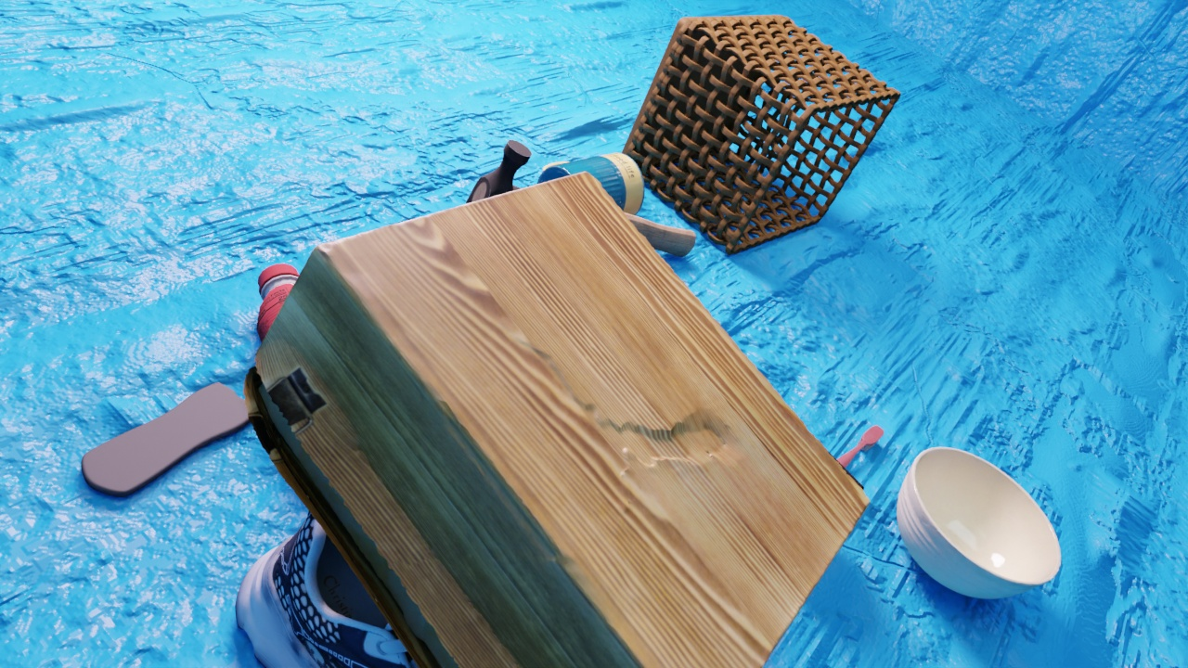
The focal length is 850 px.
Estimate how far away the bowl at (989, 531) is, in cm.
80.0
